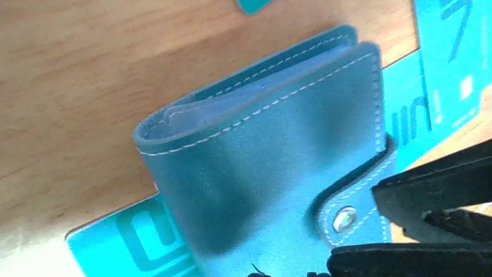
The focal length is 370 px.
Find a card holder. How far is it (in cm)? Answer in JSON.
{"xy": [266, 161], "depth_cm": 9.4}
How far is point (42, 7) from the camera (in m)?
0.075
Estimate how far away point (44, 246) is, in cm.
9.3
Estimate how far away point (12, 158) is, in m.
0.082
